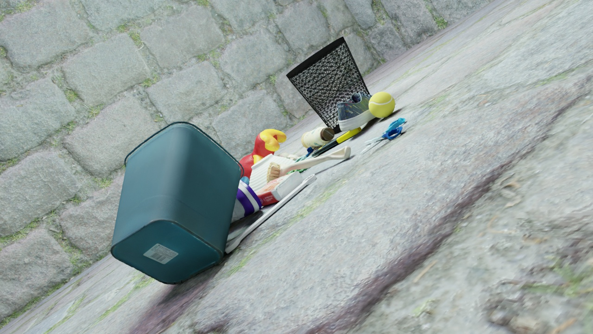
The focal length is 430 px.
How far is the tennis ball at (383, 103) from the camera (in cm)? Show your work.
Opposite edges: (368, 104), (395, 104)
Real span across the view: about 6.8 cm
Span in the image = 395 - 368 = 27 px
Distance = focal length * real span / span in the image = 430 * 6.8 / 27 = 108.3 cm
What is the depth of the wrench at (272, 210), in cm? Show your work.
Opposite edges: (225, 251), (314, 174)
Real span across the view: about 23.5 cm
Span in the image = sqrt((314 - 225)^2 + (251 - 174)^2) = 118 px
Distance = focal length * real span / span in the image = 430 * 23.5 / 118 = 85.6 cm
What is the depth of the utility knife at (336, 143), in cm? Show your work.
Opposite edges: (311, 155), (361, 128)
Real span across the view: about 15.6 cm
Span in the image = sqrt((361 - 311)^2 + (155 - 128)^2) = 57 px
Distance = focal length * real span / span in the image = 430 * 15.6 / 57 = 117.7 cm
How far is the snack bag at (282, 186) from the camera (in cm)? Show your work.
Opposite edges: (259, 199), (302, 176)
Real span across the view: about 10.9 cm
Span in the image = sqrt((302 - 259)^2 + (199 - 176)^2) = 49 px
Distance = focal length * real span / span in the image = 430 * 10.9 / 49 = 95.7 cm
